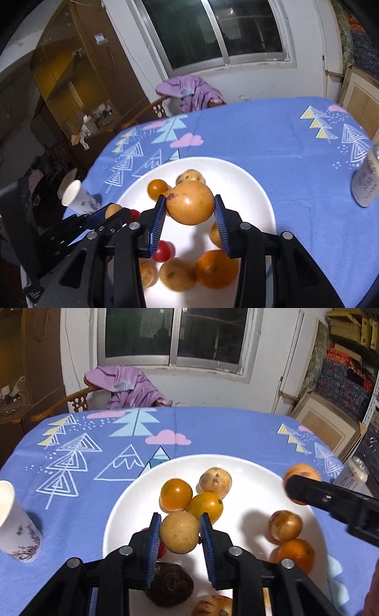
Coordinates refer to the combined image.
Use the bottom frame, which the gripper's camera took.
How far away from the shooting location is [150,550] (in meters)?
0.079

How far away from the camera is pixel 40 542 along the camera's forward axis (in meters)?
0.134

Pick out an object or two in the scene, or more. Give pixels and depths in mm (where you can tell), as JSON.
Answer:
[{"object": "paper cup", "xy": [2, 521]}, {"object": "purple garment", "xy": [126, 386], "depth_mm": 809}, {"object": "white plate", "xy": [126, 504], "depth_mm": 176}, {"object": "small tan round fruit", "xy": [180, 536], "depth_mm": 97}, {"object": "blue tablecloth", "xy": [225, 430], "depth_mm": 390}]

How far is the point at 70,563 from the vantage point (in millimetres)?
56

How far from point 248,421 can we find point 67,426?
46.1 centimetres

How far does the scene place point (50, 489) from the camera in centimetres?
20.4

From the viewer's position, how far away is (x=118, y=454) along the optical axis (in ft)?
0.937

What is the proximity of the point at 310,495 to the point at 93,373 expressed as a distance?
3.408 feet

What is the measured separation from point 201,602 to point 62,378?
1.403m

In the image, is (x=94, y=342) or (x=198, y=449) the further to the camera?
(x=94, y=342)

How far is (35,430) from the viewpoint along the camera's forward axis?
1.027 ft

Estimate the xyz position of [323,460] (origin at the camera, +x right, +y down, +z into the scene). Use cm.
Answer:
(36.6, -1.1, 37.1)

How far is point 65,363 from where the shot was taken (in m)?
0.842

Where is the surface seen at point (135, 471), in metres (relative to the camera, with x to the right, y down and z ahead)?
(-0.083, 0.014, 0.260)

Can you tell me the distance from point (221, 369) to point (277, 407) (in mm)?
578

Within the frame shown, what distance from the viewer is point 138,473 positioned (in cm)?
25.8

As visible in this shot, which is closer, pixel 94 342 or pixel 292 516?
pixel 292 516

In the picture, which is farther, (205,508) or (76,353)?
(76,353)
